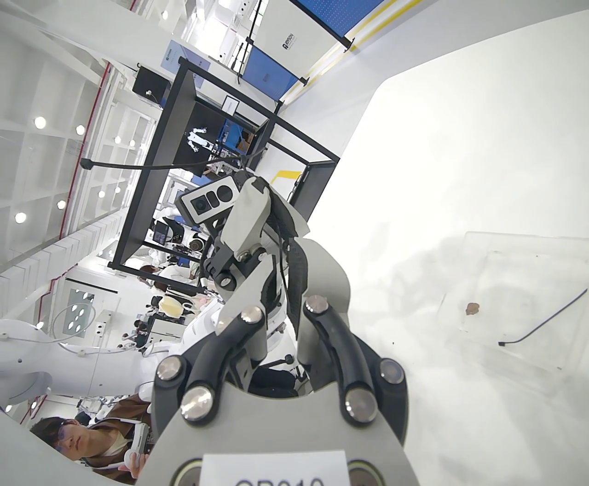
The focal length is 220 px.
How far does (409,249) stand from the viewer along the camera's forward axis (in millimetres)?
304

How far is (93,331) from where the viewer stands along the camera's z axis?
4012mm

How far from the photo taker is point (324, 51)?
275.0 centimetres

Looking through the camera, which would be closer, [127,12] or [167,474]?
[167,474]

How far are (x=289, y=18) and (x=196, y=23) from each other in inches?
118.57

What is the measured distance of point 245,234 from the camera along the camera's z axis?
0.14 metres

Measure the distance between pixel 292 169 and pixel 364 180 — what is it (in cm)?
238.9

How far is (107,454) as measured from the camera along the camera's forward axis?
0.78m

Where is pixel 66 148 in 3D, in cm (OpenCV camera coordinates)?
(-380.0, -155.4, 348.1)

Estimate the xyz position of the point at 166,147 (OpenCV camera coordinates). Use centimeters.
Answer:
(-48.9, -36.3, 85.4)

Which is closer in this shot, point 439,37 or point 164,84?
point 439,37

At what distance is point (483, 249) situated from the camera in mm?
224

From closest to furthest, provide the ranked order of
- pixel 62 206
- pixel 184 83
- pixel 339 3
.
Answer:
pixel 184 83 → pixel 339 3 → pixel 62 206

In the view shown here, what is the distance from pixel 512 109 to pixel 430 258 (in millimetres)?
206

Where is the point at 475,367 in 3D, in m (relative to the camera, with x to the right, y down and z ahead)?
(0.173, 0.119, 0.196)

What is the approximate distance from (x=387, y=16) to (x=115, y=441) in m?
3.60

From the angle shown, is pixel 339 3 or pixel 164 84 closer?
pixel 339 3

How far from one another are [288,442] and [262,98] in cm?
450.2

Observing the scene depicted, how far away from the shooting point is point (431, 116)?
1.153ft

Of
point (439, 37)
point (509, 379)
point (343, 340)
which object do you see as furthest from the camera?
point (439, 37)

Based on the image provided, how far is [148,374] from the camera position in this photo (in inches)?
17.83

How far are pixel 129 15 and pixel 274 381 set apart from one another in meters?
4.53

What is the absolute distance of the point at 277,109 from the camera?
397.8 centimetres
